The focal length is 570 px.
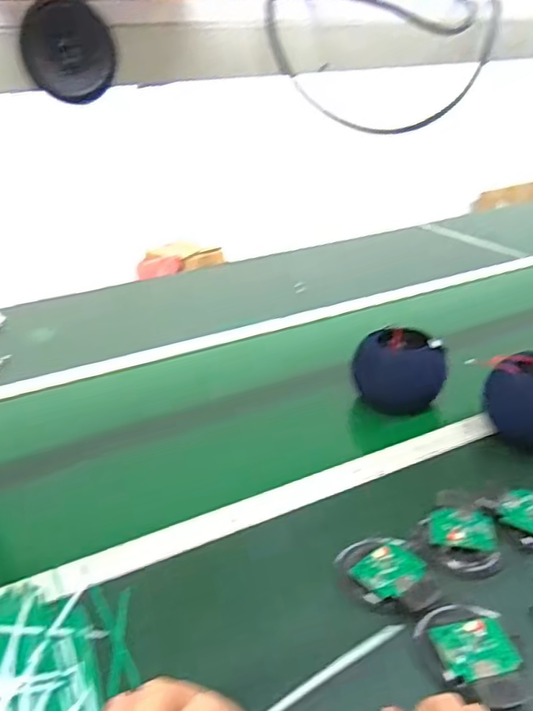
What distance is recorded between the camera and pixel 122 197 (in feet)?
8.843

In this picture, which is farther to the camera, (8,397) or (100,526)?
(100,526)

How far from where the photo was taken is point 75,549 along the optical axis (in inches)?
41.20

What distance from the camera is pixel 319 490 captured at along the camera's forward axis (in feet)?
2.247

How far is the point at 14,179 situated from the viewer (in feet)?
7.713

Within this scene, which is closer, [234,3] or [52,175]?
[234,3]

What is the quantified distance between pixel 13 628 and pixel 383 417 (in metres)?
0.550

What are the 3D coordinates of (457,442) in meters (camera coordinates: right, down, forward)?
(0.255, 0.118, 0.767)

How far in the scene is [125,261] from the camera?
9.196 feet

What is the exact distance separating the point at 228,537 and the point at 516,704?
305 millimetres

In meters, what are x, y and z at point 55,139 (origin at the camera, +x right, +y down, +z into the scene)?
(-0.892, -0.909, 2.415)

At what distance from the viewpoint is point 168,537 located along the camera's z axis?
0.617m

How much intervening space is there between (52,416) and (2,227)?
1724mm

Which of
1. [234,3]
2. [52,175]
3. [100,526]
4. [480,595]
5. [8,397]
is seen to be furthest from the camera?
[52,175]

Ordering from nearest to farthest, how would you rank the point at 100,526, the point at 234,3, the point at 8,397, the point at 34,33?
the point at 34,33
the point at 234,3
the point at 8,397
the point at 100,526

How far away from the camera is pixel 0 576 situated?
3.224ft

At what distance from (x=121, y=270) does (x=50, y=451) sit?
75.57 inches

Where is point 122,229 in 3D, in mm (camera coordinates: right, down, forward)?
(-697, -605, 2754)

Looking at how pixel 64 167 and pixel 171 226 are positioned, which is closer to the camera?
pixel 64 167

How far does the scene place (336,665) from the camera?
0.292 meters

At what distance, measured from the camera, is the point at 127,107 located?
2527 mm

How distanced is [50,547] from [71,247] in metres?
1.925

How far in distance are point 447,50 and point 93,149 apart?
225.1cm
